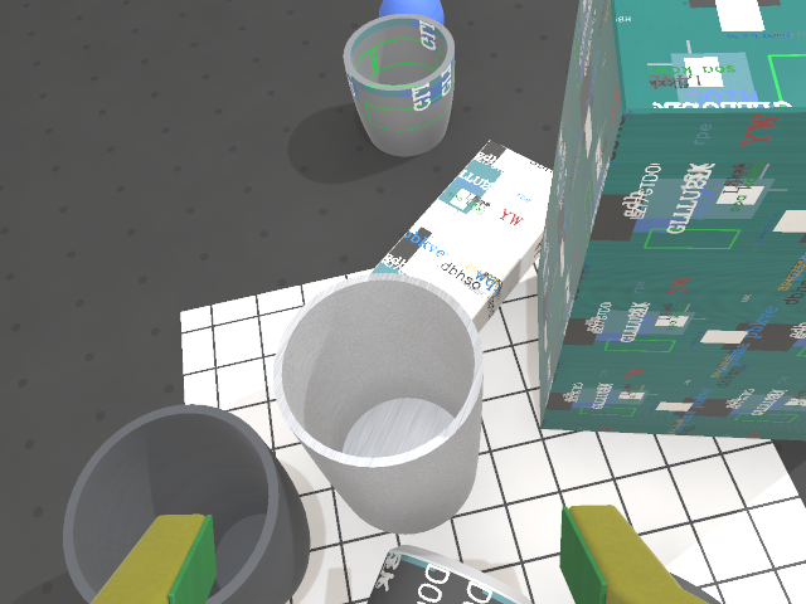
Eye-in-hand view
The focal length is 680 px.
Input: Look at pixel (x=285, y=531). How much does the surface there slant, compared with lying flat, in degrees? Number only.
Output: 89
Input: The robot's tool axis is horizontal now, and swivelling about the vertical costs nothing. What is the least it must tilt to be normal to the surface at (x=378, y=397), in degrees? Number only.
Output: 3
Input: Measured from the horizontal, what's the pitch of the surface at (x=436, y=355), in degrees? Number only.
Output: 89
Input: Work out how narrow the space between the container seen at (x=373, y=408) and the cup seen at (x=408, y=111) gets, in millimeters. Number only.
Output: 159
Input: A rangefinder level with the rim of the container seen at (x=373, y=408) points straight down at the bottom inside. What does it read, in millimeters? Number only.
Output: 116
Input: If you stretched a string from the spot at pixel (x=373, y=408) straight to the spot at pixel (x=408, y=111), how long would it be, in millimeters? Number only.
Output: 175
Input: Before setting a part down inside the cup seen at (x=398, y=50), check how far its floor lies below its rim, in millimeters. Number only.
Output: 60
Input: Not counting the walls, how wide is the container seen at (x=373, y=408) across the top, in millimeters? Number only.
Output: 68
